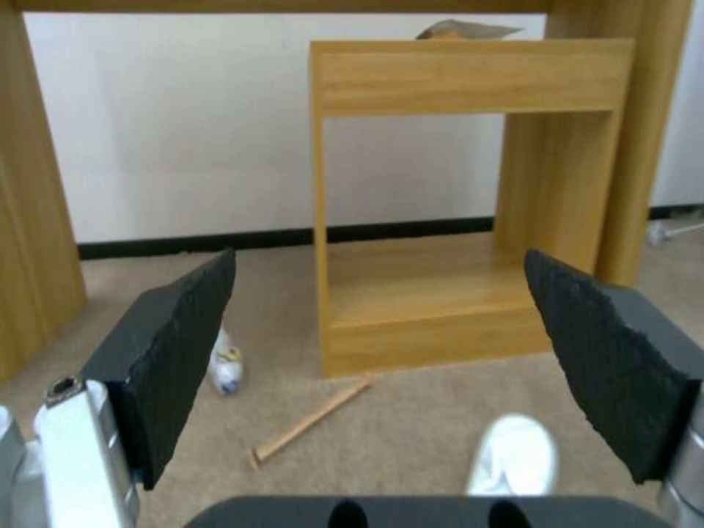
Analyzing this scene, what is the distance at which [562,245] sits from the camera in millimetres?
794

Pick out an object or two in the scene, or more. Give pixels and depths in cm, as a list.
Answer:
- white slipper (513, 454): 53.0 cm

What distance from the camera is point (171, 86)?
3.735ft

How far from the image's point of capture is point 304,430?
614 millimetres

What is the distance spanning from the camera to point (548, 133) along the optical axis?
819 millimetres

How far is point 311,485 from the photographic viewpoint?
0.54 m

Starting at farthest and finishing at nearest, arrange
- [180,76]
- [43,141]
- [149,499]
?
[180,76], [43,141], [149,499]

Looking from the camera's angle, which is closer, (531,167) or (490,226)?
(531,167)

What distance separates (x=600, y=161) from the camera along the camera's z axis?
679mm

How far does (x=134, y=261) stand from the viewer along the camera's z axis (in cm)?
122.4

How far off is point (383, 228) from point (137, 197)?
86.3 cm

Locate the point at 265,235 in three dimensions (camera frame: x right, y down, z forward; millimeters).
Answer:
(-308, -84, 1292)

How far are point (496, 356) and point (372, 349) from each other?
0.27 m

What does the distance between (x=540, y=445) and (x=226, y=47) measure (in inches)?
45.79

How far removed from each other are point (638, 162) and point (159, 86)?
4.228ft

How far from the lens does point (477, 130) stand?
1283 millimetres

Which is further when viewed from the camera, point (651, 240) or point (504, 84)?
point (651, 240)

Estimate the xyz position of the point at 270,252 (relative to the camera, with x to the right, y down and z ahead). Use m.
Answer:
(-0.281, -0.034, 1.254)
